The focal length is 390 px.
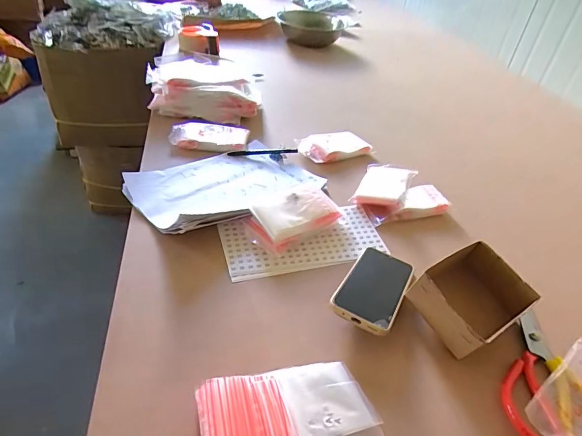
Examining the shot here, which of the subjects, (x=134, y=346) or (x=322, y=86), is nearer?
(x=134, y=346)

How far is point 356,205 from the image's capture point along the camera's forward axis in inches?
26.53

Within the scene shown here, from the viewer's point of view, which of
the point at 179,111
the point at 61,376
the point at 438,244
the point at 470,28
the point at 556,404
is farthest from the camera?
the point at 470,28

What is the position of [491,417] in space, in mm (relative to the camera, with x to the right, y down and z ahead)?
(214, 213, 414)

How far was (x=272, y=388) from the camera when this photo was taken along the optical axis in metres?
0.390

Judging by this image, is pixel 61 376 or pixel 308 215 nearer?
pixel 308 215

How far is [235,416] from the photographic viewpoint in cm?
36.9

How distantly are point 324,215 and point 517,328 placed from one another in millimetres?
296

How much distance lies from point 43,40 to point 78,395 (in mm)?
1088

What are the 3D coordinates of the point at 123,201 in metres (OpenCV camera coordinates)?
(-0.682, -0.067, 1.582)

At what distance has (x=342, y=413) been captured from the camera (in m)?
0.387

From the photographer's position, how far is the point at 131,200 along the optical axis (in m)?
0.624

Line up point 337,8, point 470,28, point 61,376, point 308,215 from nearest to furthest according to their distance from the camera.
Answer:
point 308,215 → point 61,376 → point 470,28 → point 337,8

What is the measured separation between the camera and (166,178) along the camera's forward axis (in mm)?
675

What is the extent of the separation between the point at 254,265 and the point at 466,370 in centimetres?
29.6

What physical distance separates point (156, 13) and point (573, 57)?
4.475 ft

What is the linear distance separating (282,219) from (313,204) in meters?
0.063

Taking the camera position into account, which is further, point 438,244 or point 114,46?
point 114,46

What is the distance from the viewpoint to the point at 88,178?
1.542 meters

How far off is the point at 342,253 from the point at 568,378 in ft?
1.012

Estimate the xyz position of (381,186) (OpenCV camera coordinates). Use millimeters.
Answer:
(162, -56, 694)

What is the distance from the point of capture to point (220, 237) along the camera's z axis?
1.878ft

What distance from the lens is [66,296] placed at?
54.66 inches
